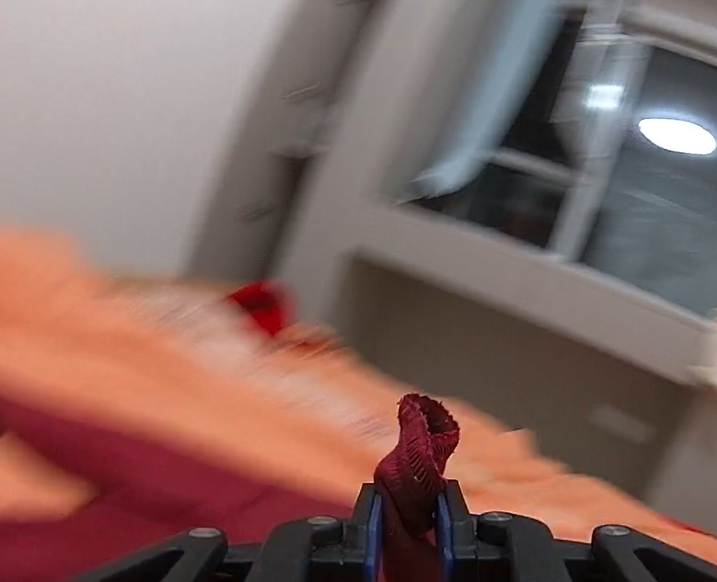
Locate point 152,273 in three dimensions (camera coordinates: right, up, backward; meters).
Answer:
(-0.839, 0.090, -2.082)

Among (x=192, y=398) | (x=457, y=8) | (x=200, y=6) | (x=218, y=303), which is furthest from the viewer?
(x=457, y=8)

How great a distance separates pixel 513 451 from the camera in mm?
1041

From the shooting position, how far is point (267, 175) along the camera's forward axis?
2.394 metres

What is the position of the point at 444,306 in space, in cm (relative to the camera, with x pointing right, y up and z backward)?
(38.8, -6.6, -240.5)

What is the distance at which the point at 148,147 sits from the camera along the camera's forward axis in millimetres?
1870

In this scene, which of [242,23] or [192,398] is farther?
[242,23]

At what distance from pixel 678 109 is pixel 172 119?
2357 millimetres

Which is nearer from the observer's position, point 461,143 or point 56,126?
point 56,126

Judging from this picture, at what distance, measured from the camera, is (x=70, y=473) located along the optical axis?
0.303 m

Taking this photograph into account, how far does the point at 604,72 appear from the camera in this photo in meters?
2.111

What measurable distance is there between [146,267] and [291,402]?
166.9 cm

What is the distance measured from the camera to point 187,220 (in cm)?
214.3

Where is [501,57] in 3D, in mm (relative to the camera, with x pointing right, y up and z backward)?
(649, 1142, -2346)

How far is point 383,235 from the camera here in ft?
6.686

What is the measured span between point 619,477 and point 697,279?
103.1 centimetres

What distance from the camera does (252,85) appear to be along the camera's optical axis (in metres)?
2.137

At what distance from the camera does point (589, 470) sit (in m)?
1.994

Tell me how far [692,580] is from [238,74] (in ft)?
7.489

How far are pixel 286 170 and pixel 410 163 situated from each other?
1.954ft

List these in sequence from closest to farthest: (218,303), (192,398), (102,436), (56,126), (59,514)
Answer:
(59,514) → (102,436) → (192,398) → (218,303) → (56,126)

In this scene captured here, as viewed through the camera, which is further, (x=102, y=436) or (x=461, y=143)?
(x=461, y=143)

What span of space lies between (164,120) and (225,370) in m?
1.590
